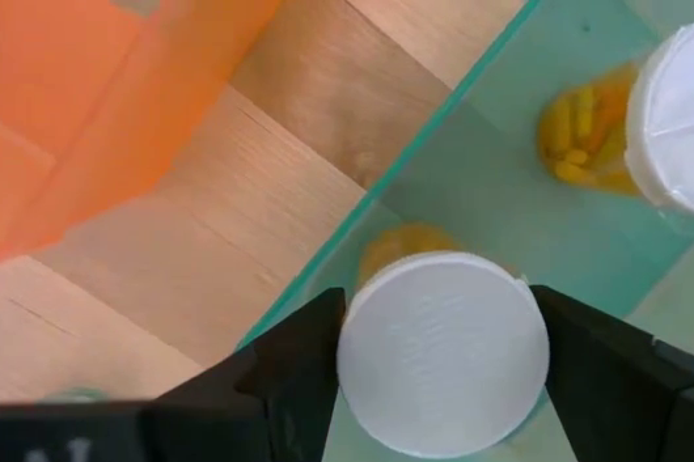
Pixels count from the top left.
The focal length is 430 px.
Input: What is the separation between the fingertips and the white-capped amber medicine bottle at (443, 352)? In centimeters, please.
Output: About 3.0 cm straight-line.
